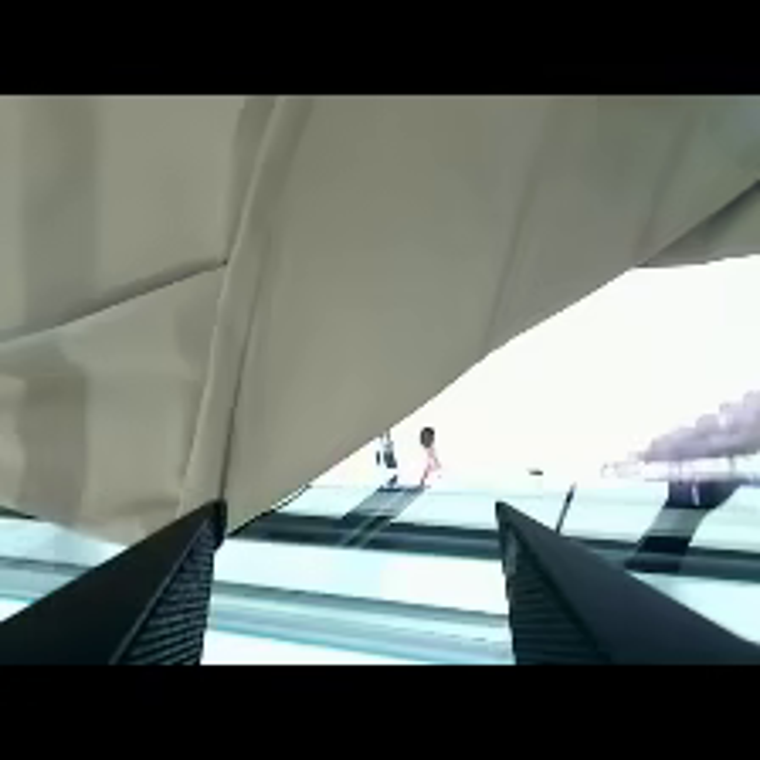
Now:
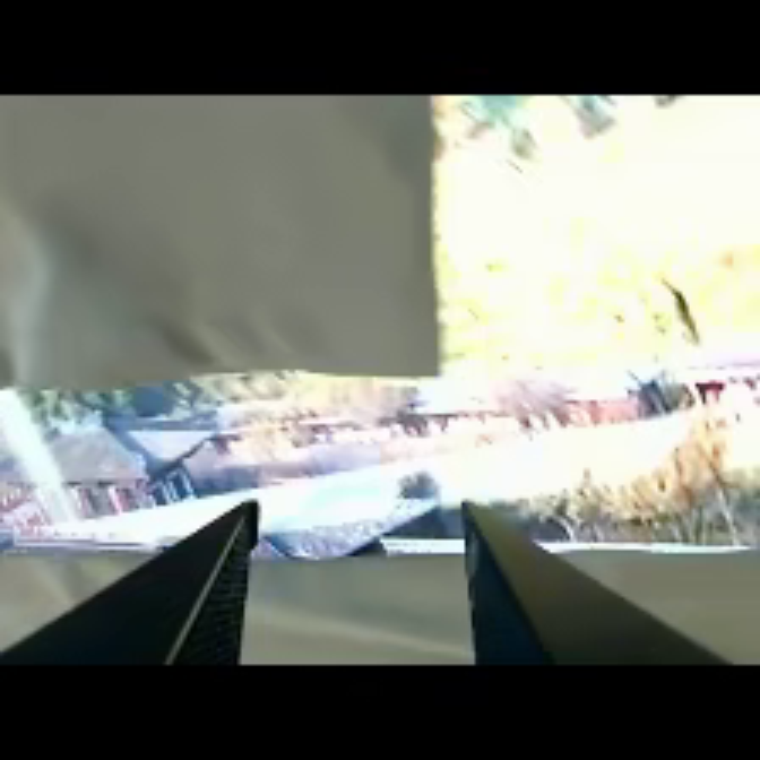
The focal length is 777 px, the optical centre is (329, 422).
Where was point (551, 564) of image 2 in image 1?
on the gripper
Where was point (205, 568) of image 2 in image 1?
on the gripper
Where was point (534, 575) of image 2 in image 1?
on the gripper
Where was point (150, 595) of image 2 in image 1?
on the gripper
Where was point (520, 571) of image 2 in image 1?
on the gripper
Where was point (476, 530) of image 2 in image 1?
on the gripper
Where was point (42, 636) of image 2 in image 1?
on the gripper
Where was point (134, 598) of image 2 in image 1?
on the gripper
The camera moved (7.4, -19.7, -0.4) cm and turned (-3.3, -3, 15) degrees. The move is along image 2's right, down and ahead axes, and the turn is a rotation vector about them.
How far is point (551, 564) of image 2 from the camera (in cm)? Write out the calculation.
Match in image 1: it moves with the camera, so can't triangulate
Depth ≈ 13.4 cm
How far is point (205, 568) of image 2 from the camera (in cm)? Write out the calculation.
Match in image 1: it moves with the camera, so can't triangulate
Depth ≈ 13.1 cm
